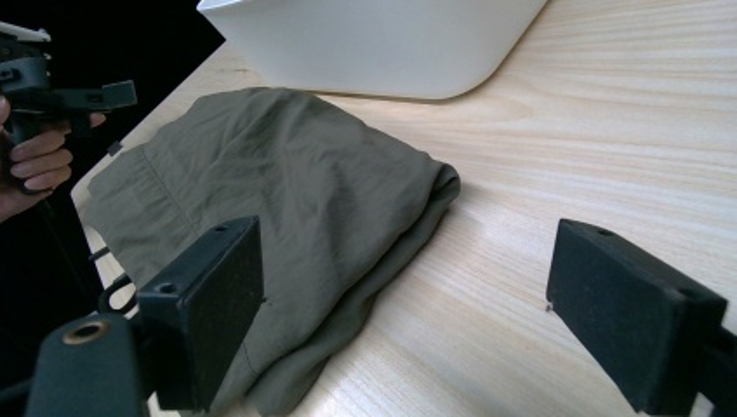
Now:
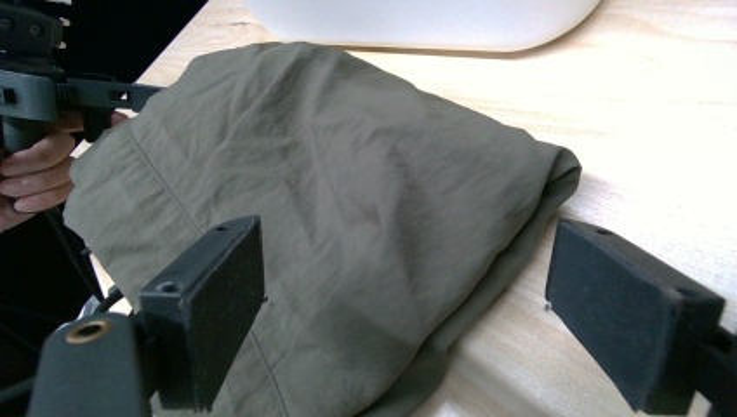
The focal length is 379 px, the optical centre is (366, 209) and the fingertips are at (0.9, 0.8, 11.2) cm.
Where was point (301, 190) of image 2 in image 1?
[273, 197]
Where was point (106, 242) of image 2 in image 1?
[118, 235]
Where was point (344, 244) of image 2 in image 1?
[298, 234]
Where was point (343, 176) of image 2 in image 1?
[300, 185]
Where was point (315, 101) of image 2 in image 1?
[288, 132]
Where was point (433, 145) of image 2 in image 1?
[362, 162]
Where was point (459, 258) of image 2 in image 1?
[370, 236]
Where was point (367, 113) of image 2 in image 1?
[322, 140]
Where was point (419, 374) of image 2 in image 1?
[342, 322]
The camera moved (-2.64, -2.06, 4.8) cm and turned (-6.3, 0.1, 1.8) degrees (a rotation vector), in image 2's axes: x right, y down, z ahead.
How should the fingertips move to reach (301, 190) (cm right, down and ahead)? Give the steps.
In image 1: (273, 197)
Lens distortion: small
Without the rotation = (273, 197) rotated by (6.3, -0.1, -1.8) degrees = (270, 158)
Disparity in y = 158 - 190 = -32 px
Pixels from centre = 158 - 209 = -51 px
Depth = (focal length · move down - pixels from centre · move ahead) / disparity = (379 · (-2.06) - (-51) · 4.8) / (-32) = (-780.74 - (-244.8)) / (-32) = -535.94 / (-32) = 16.7 cm
Right of the camera = (x - centre x) · depth / focal length = (301 - 366) · 16.7 / 379 = -2.9 cm
Down from the camera = (y - centre y) · depth / focal length = (190 - 209) · 16.7 / 379 = -0.8 cm
Offset = (right, down, depth) - fingertips = (-2.9, -0.8, 16.7) - (0.9, 0.8, 11.2) = (-3.8, -1.6, 5.5) cm
Is that point where the fingertips would close? no
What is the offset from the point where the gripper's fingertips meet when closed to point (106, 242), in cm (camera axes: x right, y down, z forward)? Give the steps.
In image 1: (118, 235)
Lens distortion: small
Without the rotation = (118, 235) rotated by (6.3, -0.1, -1.8) degrees = (118, 201)
Disparity in y = 201 - 242 = -41 px
Pixels from centre = 201 - 209 = -8 px
Depth = (focal length · move down - pixels from centre · move ahead) / disparity = (379 · (-2.06) - (-8) · 4.8) / (-41) = (-780.74 - (-38.4)) / (-41) = -742.34 / (-41) = 18.1 cm
Right of the camera ≈ -12.6 cm
Down from the camera ≈ 1.6 cm
Offset = (right, down, depth) - fingertips = (-12.6, 1.6, 18.1) - (0.9, 0.8, 11.2) = (-13.5, 0.8, 6.9) cm
Is that point where the fingertips would close? no
